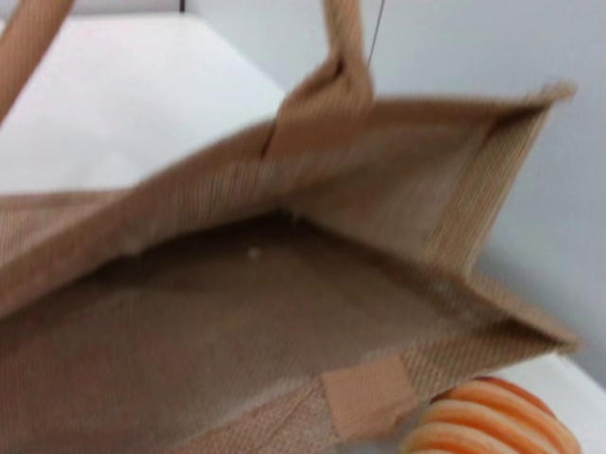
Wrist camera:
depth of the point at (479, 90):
421 mm
